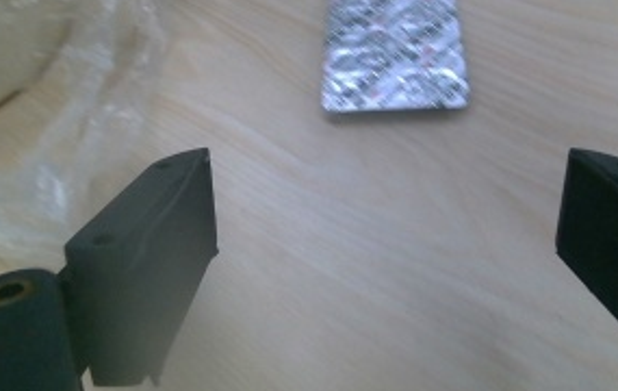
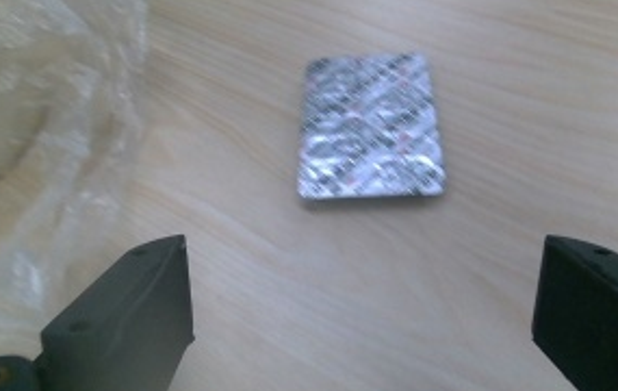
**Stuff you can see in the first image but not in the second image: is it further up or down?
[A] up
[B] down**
[B] down

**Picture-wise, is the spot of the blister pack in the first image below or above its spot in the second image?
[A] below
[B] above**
[B] above

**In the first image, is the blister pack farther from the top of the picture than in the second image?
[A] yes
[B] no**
[B] no

